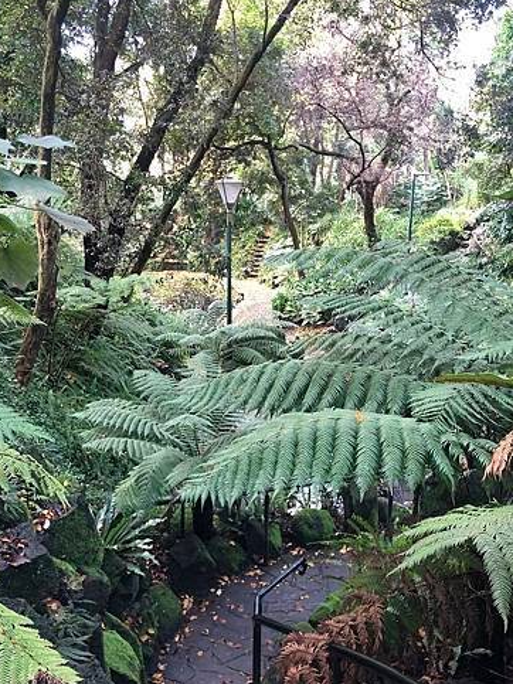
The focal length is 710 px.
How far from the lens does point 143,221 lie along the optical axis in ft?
19.2

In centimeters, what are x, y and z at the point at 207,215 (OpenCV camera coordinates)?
(-46, -119, 679)

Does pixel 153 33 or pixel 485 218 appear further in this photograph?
pixel 485 218

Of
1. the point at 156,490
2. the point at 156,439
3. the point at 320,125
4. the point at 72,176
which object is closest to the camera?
the point at 156,490

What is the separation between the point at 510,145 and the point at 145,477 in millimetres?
8238

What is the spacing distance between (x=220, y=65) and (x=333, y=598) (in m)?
5.65

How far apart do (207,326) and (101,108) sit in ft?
6.96

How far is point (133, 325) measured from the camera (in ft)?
19.2

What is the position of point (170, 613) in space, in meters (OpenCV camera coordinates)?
(-0.43, 1.36, 3.54)

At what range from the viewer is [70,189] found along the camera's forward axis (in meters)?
5.46

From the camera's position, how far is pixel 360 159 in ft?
34.7

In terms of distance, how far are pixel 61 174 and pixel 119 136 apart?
525 mm

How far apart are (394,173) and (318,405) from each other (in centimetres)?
1233

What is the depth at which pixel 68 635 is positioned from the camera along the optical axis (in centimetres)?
211

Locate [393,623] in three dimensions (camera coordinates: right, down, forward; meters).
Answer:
(0.34, 0.70, 1.75)

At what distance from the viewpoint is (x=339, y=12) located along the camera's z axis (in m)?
6.54

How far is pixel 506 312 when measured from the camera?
1753 mm

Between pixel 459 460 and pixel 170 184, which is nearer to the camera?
pixel 459 460

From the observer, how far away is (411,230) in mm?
13456

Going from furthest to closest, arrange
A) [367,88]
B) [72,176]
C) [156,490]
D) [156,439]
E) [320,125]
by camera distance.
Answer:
[320,125] → [367,88] → [72,176] → [156,439] → [156,490]

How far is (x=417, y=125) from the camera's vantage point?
10916 mm

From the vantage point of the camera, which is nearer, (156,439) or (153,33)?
(156,439)

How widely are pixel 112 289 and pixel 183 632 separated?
8.95ft
